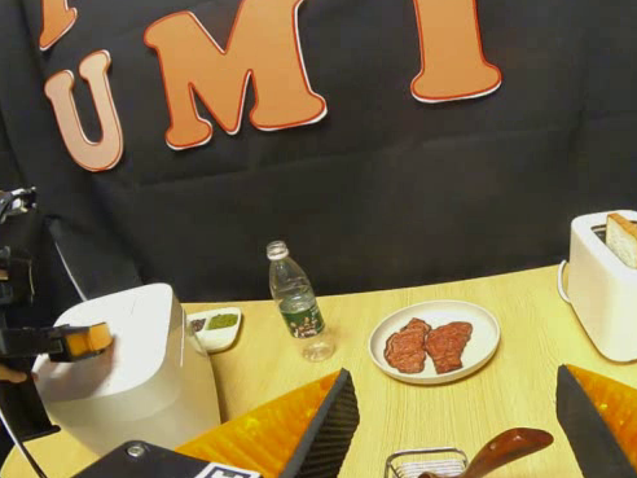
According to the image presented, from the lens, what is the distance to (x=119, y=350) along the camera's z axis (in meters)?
0.47

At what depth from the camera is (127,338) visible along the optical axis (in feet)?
1.63

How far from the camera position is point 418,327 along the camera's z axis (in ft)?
2.17

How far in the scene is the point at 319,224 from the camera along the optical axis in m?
0.85

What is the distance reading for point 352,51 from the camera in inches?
26.42

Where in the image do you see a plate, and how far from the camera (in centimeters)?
(434, 345), 60.0 centimeters

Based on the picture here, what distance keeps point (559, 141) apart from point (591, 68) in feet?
0.57

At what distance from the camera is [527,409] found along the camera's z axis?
42.2 centimetres

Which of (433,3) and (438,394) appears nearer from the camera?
(438,394)

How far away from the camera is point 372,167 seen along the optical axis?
2.525ft

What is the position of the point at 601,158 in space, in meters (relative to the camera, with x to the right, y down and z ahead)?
(0.524, -0.165, 0.633)

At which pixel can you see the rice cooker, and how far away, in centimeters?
(127, 369), 42.1 centimeters

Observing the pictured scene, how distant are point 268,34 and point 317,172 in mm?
318

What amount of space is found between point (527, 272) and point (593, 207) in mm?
203

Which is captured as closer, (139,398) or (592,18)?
(139,398)

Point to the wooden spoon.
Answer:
(470, 473)

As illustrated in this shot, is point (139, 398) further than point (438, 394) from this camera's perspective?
No

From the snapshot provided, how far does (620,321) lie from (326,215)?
0.59 m

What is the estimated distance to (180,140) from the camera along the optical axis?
830 mm

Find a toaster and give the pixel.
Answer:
[629,299]

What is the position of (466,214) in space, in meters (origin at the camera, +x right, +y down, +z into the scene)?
(0.287, -0.052, 0.768)
